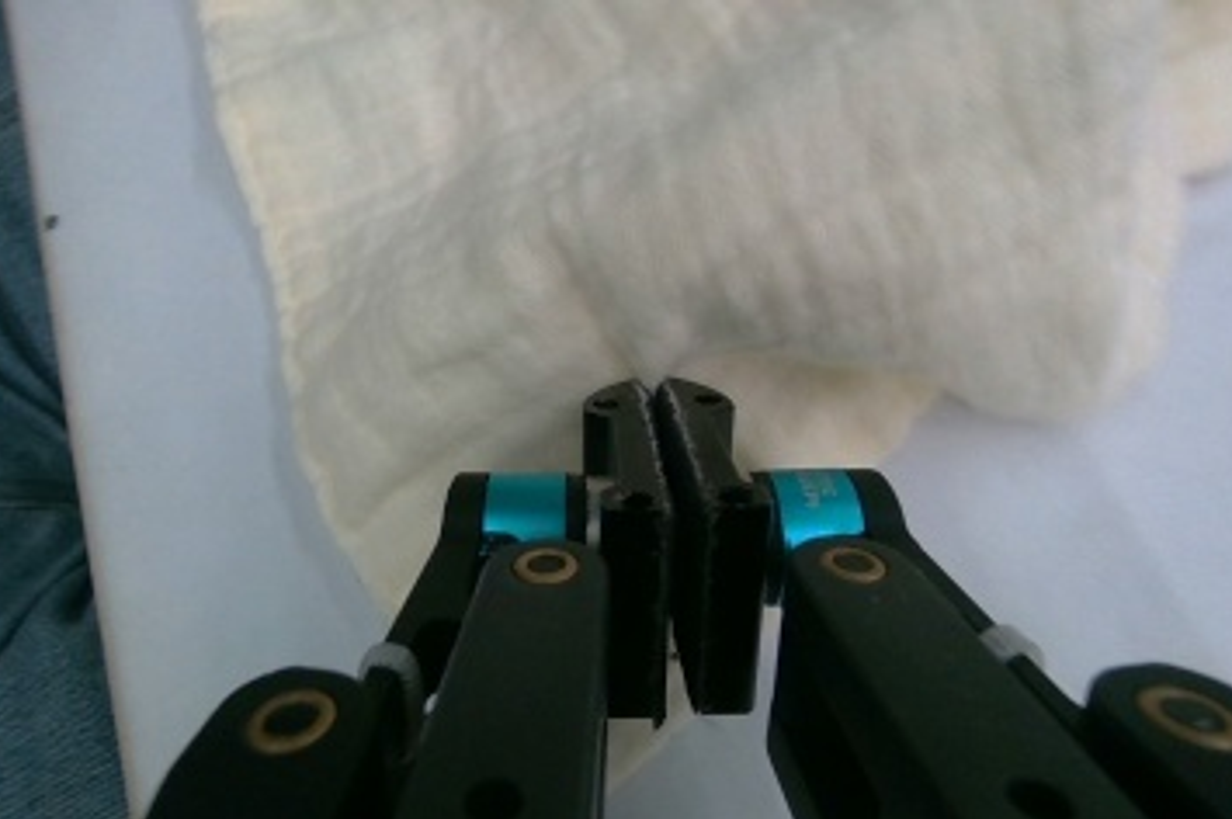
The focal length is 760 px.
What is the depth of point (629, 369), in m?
0.104
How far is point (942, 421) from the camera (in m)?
0.116
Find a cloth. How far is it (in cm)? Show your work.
Position in the image: (820, 203)
Opposite edges: (279, 303), (1164, 303)
Size in pixels = 1164 − 279 = 885 px
Real size ≈ 14.5 cm
Distance = focal length × real size ÷ size in pixels = 760 × 14.5 ÷ 885 = 12.5 cm
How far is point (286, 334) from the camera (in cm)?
12.7
